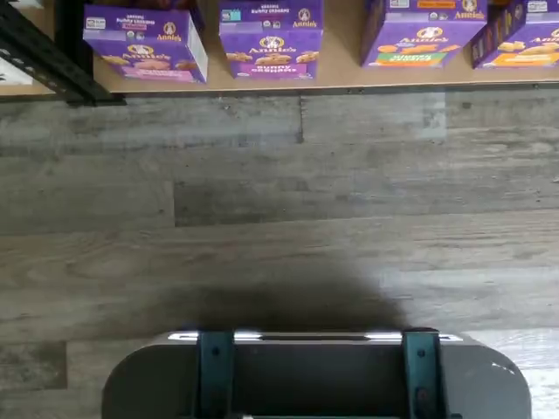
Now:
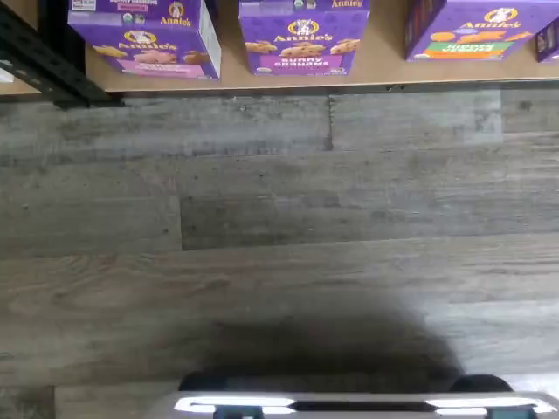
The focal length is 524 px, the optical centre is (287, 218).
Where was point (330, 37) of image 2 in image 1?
[294, 50]
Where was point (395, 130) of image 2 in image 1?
[355, 126]
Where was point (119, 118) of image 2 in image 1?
[121, 115]
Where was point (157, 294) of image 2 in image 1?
[154, 264]
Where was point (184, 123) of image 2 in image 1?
[177, 119]
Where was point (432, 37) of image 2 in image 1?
[379, 49]
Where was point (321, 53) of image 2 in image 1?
[289, 62]
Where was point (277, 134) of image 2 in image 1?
[256, 129]
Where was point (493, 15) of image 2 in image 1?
[423, 32]
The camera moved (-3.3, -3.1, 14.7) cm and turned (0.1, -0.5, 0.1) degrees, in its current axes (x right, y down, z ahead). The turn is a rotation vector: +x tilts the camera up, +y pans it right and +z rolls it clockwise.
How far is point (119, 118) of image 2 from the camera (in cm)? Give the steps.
Match in image 1: (121, 115)
Lens distortion: small
Corrected for the turn = (121, 115) rotated by (-0.1, 0.5, -0.1) degrees = (126, 117)
Shift in x = 126 - 119 = 7 px, too small to triangulate
Estimated depth ≈ 82.7 cm
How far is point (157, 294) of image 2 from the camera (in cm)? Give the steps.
Match in image 1: (154, 264)
Lens distortion: small
Corrected for the turn = (154, 264) rotated by (-0.1, 0.5, -0.1) degrees = (159, 265)
Shift in y = 265 - 294 = -29 px
Pixels from centre = 265 - 218 = 47 px
Depth = (focal length · move down - pixels from centre · move ahead) / shift = (524 · (-3.1) - 47 · 14.7) / (-29) = (-1624.4 - 690.9) / (-29) = -2315.3 / (-29) = 79.8 cm
